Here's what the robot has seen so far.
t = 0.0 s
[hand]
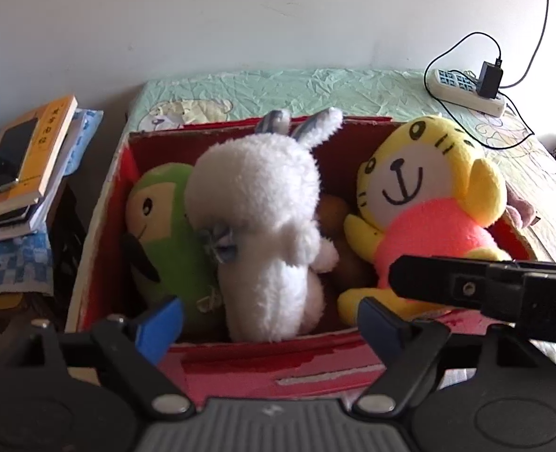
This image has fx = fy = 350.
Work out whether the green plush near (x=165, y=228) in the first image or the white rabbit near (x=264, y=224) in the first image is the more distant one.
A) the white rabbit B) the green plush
B)

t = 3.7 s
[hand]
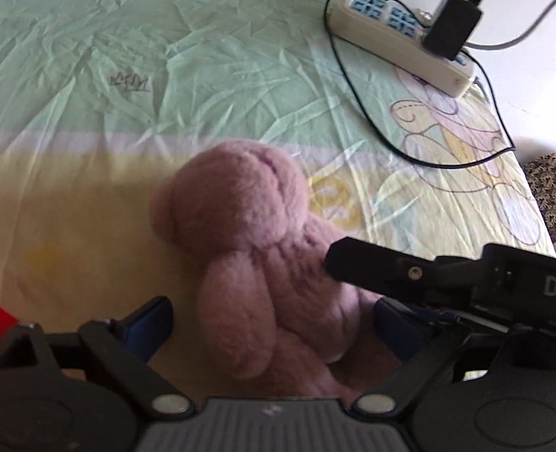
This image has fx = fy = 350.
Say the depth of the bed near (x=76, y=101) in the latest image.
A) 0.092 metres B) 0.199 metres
B)

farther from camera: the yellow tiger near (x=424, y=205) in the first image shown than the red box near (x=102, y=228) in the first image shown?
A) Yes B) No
A)

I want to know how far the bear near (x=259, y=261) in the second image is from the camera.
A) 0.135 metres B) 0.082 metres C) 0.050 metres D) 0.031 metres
A)

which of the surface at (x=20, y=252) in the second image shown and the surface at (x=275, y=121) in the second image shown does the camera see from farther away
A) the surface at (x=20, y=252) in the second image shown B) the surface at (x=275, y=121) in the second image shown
B)

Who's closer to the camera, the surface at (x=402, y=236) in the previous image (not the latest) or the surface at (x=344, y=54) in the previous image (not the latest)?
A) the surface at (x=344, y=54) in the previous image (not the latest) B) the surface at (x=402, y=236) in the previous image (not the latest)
B)

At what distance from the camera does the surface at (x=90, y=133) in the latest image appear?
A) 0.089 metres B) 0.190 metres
B)

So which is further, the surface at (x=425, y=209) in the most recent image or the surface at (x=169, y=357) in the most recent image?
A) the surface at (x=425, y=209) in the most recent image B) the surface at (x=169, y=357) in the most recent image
A)

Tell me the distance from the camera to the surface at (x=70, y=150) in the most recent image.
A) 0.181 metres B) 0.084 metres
A)

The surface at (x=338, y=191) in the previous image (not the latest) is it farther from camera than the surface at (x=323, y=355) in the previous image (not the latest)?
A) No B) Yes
B)

